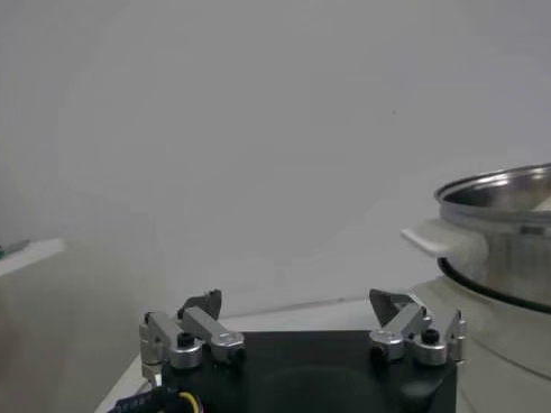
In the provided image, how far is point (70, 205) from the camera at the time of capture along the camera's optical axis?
67.8cm

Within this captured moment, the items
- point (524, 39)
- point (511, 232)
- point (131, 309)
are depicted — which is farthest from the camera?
point (131, 309)

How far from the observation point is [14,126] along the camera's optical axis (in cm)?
65.6

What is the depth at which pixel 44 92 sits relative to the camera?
642mm

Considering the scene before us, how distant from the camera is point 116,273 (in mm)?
698

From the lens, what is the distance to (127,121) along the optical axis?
0.64 m

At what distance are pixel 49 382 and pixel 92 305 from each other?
0.20m

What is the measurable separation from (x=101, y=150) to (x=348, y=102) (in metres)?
0.44

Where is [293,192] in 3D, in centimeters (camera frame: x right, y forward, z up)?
(3.2, 65.5, 2.5)

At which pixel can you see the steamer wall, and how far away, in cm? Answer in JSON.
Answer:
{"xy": [543, 253], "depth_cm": 24.4}

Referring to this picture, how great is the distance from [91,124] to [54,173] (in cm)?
11.7

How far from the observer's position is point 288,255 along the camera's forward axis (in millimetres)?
677

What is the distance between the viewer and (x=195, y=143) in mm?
645

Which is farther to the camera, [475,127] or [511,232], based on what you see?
[475,127]

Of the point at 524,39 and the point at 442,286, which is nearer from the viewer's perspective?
the point at 442,286

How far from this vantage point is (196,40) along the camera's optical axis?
61.5 centimetres

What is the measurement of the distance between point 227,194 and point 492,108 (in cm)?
47.5

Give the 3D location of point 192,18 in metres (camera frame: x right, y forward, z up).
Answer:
(-0.137, 0.609, 0.310)
